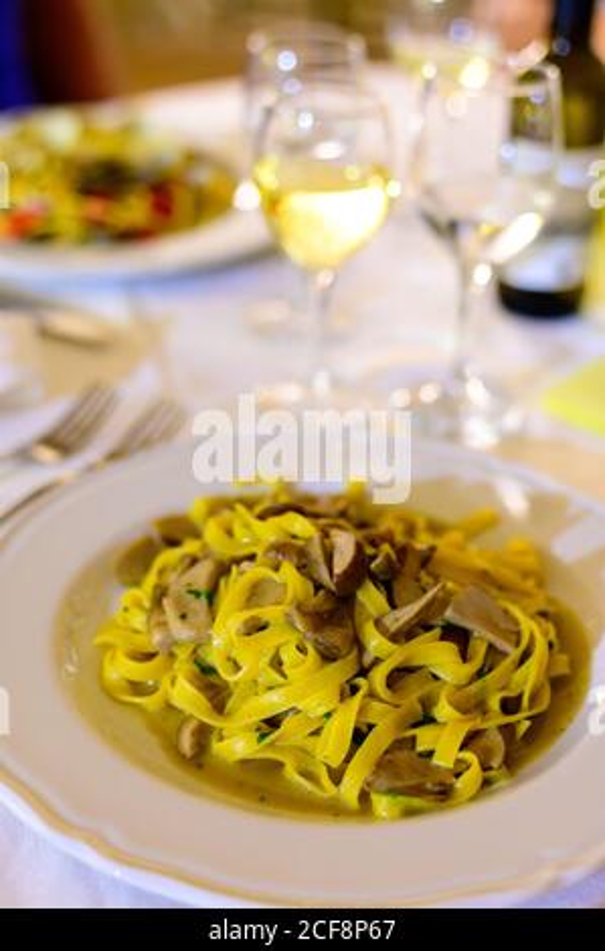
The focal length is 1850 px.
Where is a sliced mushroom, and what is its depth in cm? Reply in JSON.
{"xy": [409, 775], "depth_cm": 70.7}
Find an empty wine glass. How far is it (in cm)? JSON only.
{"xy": [486, 215], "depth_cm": 95.2}
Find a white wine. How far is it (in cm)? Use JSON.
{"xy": [322, 207], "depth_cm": 95.5}
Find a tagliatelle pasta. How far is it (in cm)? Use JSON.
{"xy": [338, 646], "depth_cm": 73.8}
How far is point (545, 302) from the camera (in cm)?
107.5
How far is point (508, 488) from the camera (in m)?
0.866
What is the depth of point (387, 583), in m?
0.757
